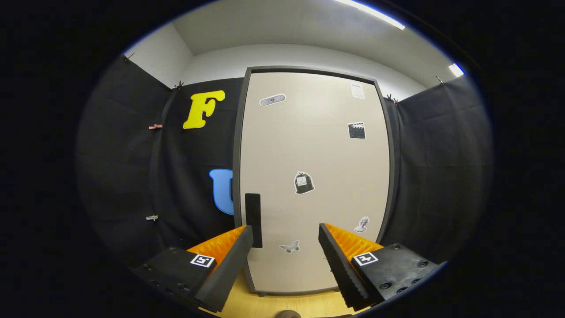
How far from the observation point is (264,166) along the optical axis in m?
0.290

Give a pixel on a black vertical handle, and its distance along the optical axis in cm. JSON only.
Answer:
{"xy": [254, 219], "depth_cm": 28.5}

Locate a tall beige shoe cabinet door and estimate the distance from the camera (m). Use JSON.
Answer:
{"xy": [313, 176], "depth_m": 0.283}

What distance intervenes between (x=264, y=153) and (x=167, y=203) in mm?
828

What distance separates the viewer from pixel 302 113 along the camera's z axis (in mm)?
290

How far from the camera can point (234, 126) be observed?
76.7 centimetres

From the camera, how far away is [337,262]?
0.077m

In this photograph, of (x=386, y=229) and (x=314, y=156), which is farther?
(x=386, y=229)

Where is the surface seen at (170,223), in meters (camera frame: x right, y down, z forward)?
(-0.734, 0.429, 0.622)

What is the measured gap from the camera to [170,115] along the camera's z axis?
0.712m

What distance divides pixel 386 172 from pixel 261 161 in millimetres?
282

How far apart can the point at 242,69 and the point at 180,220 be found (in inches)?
50.51

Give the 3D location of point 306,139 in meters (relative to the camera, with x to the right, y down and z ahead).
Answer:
(0.043, -0.058, 0.287)

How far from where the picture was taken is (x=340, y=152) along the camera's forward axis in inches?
11.11

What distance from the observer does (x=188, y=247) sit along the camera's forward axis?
2.112ft

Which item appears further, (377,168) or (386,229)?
(386,229)

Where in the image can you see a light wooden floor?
[282,304]

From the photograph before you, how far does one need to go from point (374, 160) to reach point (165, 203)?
1045 mm

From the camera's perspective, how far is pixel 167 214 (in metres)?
0.626
